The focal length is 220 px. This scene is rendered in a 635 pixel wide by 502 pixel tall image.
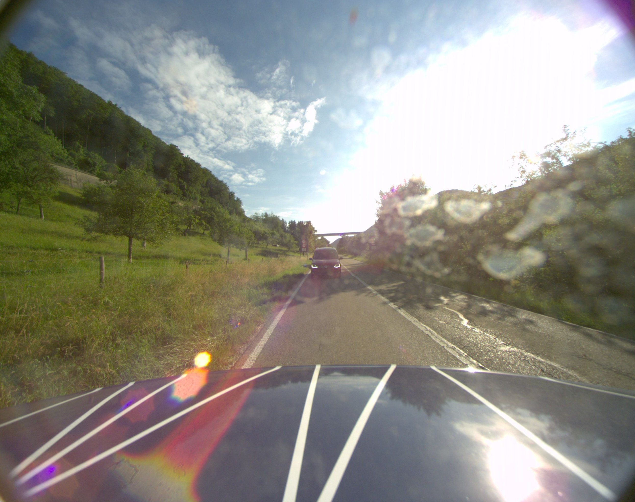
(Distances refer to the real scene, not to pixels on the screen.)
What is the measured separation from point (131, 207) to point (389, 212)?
18367 mm

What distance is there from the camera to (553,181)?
962 centimetres

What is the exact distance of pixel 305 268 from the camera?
2043 cm

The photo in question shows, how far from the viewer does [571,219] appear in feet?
34.7

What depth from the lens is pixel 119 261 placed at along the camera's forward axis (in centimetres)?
1247

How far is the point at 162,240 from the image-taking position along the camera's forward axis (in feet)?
43.7

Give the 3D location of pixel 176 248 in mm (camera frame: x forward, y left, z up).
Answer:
(25429, 16226, 517)

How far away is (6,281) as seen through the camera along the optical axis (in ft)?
19.1

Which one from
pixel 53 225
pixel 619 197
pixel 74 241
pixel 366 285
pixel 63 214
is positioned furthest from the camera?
pixel 63 214

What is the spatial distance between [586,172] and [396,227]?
37.0 ft

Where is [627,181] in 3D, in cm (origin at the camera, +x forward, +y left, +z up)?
(522, -724, 168)

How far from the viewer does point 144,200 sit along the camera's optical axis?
468 inches

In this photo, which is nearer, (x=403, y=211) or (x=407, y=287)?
(x=407, y=287)

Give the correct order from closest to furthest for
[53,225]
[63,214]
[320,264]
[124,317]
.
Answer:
[124,317] < [320,264] < [53,225] < [63,214]

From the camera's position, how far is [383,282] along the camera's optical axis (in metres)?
11.3

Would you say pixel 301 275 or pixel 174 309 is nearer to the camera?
pixel 174 309

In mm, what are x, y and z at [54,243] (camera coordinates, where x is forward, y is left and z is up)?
(12707, 15082, 551)

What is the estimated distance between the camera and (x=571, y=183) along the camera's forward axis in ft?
30.6

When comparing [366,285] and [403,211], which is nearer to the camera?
[366,285]

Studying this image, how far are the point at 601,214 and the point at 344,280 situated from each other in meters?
9.23

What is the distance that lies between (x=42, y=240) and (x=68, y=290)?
13.2m

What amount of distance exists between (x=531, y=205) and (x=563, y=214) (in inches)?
48.1

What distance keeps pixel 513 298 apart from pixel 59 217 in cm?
4275
